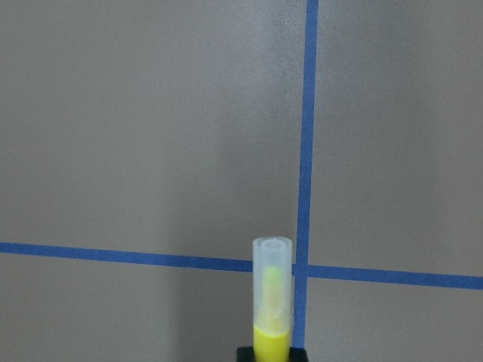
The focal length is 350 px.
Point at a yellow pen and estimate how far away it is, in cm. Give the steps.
Position in the image: (272, 250)
Opposite edges: (253, 299), (290, 299)
Apparent span = 290 - 253 = 37 px
Actual span: about 1.6 cm
Depth = focal length * actual span / apparent span = 350 * 1.6 / 37 = 15.1 cm
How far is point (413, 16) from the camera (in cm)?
29.0
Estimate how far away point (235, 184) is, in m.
0.30
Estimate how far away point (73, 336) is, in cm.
31.9
